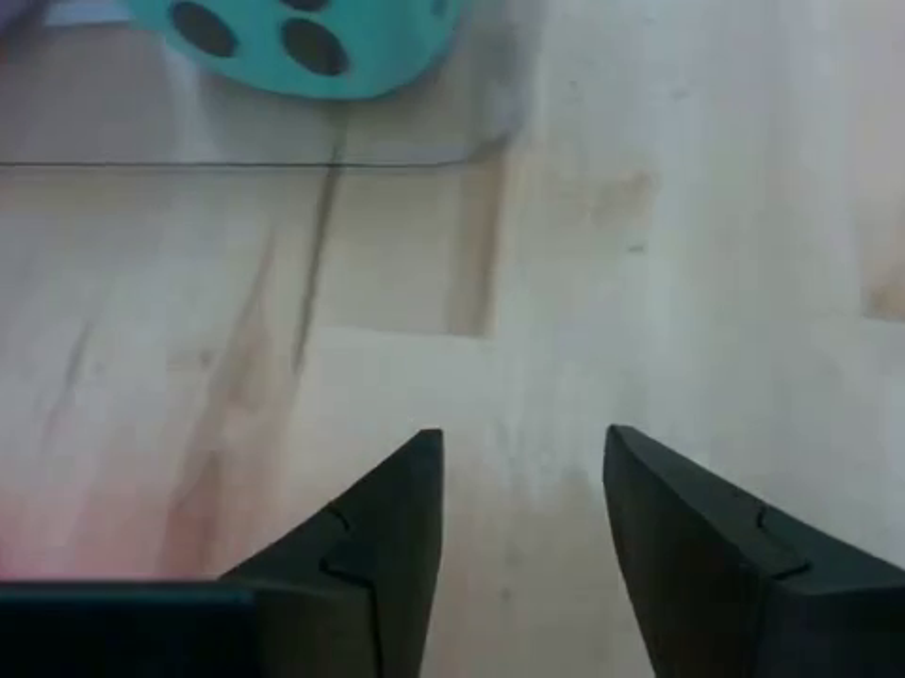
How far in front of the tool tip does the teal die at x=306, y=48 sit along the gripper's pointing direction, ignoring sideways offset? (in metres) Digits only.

0.056

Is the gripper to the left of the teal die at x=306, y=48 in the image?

No.

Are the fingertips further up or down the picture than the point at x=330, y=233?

Down.

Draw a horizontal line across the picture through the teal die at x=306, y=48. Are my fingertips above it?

No.

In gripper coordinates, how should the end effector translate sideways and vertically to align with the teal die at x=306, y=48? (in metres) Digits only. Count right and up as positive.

[-0.048, 0.072]

